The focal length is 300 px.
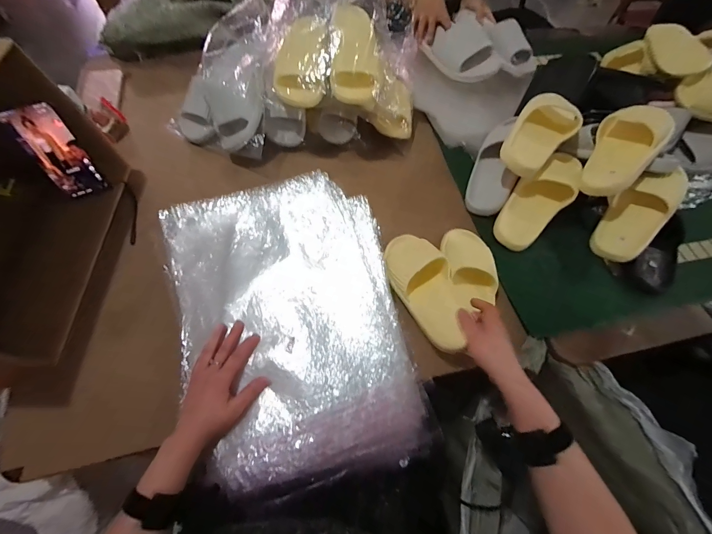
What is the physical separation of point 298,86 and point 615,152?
63.5 centimetres

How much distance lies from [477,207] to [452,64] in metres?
0.374

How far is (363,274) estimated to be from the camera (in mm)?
534

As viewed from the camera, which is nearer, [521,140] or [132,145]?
[521,140]

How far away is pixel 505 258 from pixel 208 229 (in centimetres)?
57.5

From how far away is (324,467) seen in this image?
438 mm

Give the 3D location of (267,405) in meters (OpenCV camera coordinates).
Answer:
(-0.132, 0.207, 0.456)

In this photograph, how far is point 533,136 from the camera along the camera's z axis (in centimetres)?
62.1

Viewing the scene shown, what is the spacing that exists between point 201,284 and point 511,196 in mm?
632

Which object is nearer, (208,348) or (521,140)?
(208,348)

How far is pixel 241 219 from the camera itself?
1.795 feet

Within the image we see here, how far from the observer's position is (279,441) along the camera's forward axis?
0.432 m

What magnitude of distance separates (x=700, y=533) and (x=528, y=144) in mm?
695

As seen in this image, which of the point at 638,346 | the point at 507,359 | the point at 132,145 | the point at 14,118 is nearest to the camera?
the point at 507,359

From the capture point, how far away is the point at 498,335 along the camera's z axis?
43.3cm

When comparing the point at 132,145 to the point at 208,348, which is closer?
the point at 208,348

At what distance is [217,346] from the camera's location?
1.587 feet

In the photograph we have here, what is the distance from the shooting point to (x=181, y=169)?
0.687 meters

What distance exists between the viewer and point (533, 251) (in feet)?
2.105

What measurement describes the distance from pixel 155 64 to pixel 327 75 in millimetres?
602

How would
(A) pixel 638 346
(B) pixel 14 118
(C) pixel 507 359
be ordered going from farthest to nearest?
(A) pixel 638 346 > (B) pixel 14 118 > (C) pixel 507 359

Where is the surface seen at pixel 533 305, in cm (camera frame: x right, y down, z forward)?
(34.4, 7.4, 58.8)

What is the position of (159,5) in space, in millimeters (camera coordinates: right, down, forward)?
(-509, -678, 787)
